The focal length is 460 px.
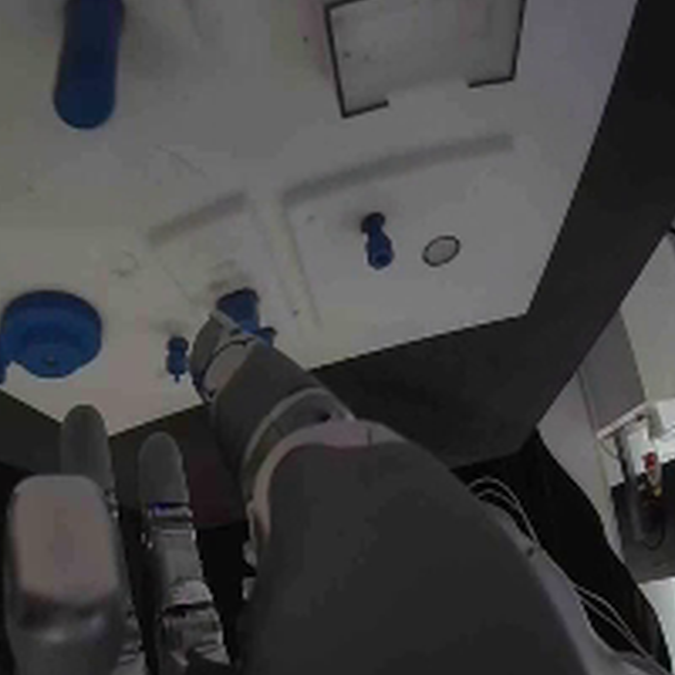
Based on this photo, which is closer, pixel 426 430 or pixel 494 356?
pixel 494 356

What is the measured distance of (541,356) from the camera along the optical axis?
0.43 meters

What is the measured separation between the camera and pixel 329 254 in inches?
9.77

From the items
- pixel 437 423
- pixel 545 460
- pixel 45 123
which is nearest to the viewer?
pixel 45 123

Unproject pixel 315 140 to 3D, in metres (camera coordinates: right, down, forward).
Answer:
(-0.008, -0.068, 0.195)

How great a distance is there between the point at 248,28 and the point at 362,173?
0.258 ft

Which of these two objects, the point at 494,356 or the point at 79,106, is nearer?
the point at 79,106

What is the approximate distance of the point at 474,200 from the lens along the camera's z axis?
0.24 m

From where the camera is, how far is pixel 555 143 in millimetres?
220

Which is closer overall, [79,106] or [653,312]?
[79,106]

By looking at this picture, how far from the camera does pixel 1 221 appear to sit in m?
0.16

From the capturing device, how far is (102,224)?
0.19 metres

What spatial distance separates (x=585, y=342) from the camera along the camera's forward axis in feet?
1.39

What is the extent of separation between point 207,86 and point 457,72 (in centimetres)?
8.8

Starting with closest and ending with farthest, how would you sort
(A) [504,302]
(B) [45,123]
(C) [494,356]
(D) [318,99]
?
(B) [45,123], (D) [318,99], (A) [504,302], (C) [494,356]

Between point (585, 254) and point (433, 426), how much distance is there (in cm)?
27.4

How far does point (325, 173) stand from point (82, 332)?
0.465 ft

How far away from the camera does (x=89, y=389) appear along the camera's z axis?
0.962ft

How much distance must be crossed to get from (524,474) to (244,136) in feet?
4.50

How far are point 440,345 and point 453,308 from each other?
0.06 metres

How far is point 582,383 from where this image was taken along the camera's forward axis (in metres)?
1.66

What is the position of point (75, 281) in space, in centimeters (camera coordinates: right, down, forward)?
(-12.9, -2.9, 21.1)

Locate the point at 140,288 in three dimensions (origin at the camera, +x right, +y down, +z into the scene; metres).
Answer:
(-0.103, -0.025, 0.232)
